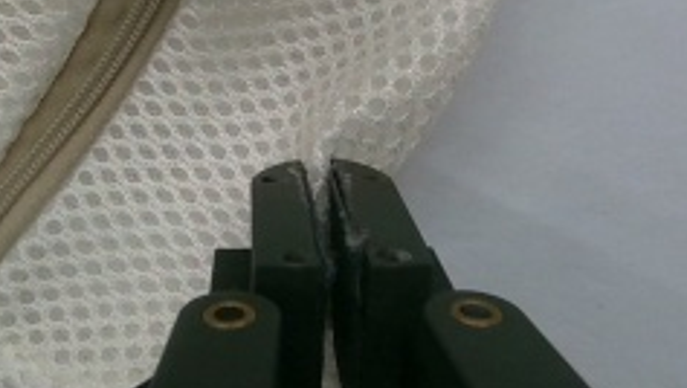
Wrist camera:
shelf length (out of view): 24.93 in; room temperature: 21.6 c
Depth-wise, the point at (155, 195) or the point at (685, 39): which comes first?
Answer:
The point at (155, 195)
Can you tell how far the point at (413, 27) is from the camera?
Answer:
0.101 m
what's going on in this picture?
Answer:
a dark two-fingered gripper is pinching some white mesh fabric with a tan zipper, over a plain pale surface.
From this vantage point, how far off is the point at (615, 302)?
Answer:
0.113 m
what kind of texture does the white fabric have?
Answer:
a net-like pattern of small holes
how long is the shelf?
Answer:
the shelf is 24.93 in long.
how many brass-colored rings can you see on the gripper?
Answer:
there are two brass-colored rings.
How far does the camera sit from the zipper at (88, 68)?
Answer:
0.109 m
